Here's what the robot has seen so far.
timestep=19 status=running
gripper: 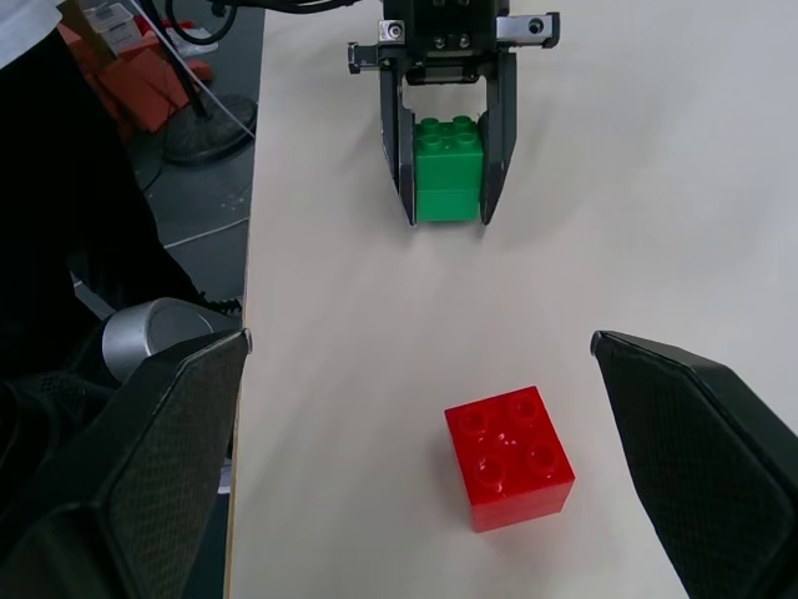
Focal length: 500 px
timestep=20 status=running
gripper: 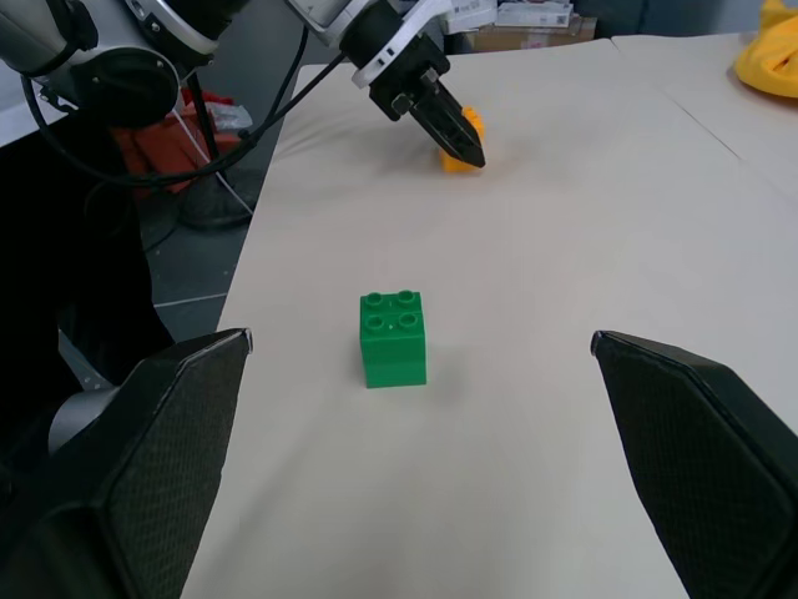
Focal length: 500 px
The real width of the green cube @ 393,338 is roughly 2.8 cm.
